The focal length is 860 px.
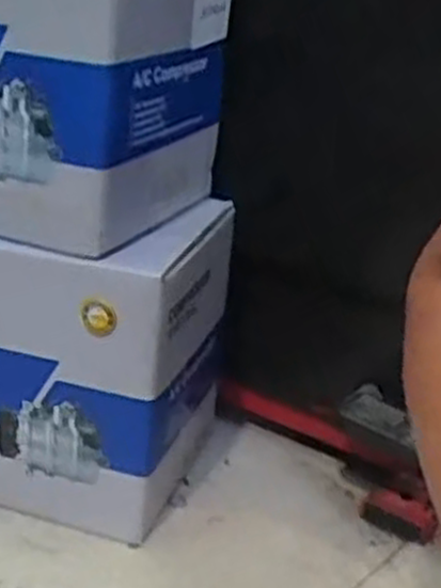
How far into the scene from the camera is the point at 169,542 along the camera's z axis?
0.643 metres

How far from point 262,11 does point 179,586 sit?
434mm

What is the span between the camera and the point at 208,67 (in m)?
0.647

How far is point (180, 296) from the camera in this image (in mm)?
591

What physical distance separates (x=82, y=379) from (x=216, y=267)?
0.158 meters

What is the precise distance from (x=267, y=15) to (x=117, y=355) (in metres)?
0.293

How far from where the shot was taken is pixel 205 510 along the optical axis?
2.251ft

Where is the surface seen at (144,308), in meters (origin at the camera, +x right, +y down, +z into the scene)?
(-0.051, 0.010, 0.568)

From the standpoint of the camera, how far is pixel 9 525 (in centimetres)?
64.1

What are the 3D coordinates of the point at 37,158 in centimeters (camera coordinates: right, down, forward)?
(-11.9, -8.8, 55.1)

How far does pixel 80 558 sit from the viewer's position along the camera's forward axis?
608mm

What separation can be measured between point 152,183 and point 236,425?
0.293 m

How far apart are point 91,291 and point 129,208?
0.217 feet

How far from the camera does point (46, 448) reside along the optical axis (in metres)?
0.628

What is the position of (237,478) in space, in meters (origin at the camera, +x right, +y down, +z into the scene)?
(0.014, 0.160, 0.740)

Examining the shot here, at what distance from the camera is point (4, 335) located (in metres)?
0.601

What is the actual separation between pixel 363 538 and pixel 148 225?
29.7cm

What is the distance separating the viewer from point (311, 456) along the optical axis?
77.9 centimetres
